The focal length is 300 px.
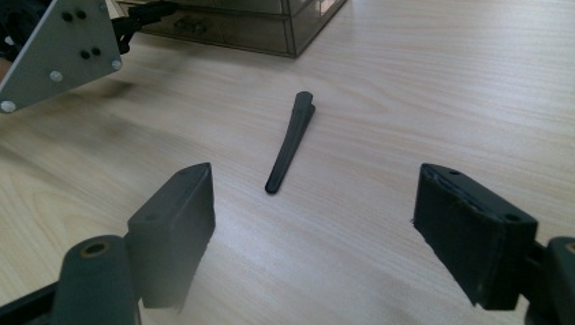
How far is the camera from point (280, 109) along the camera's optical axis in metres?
0.222

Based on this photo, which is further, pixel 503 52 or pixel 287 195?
pixel 503 52

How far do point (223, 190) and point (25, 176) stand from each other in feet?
0.523

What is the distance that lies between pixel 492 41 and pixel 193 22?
0.863 feet

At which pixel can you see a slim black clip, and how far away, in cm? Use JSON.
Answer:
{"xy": [290, 141], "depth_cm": 19.5}

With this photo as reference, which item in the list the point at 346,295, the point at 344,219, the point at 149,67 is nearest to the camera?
the point at 346,295

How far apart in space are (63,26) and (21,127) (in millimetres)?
152

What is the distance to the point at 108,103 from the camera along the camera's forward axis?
26.4 centimetres

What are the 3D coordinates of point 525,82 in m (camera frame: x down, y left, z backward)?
(-0.054, -0.161, -0.200)

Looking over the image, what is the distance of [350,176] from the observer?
175mm

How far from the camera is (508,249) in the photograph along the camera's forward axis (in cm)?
6.6

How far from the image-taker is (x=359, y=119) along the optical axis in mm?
203

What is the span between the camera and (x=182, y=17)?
0.954 feet

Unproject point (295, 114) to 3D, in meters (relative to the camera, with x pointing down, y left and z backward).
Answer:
(-0.034, -0.006, -0.206)

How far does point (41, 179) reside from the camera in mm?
215

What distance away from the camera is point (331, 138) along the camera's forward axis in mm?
196

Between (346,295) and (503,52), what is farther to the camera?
(503,52)

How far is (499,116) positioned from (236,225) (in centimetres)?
17.5
